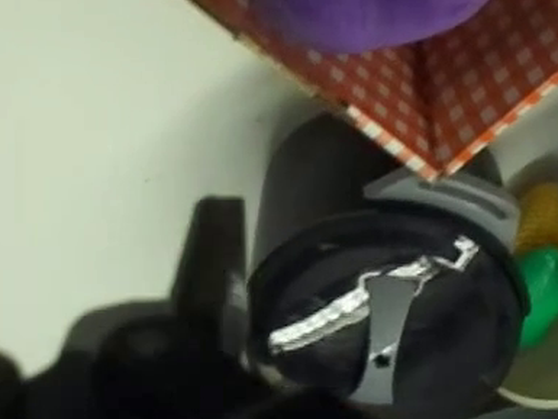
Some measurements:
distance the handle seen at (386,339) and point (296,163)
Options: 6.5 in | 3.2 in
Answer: 3.2 in
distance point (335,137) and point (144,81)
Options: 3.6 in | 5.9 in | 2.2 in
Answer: 3.6 in
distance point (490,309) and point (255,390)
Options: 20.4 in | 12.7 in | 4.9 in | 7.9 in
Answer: 12.7 in
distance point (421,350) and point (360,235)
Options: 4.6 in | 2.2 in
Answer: 2.2 in
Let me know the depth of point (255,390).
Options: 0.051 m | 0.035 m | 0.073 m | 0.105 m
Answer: 0.105 m
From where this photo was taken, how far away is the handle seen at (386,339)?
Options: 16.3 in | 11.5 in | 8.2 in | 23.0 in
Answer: 16.3 in
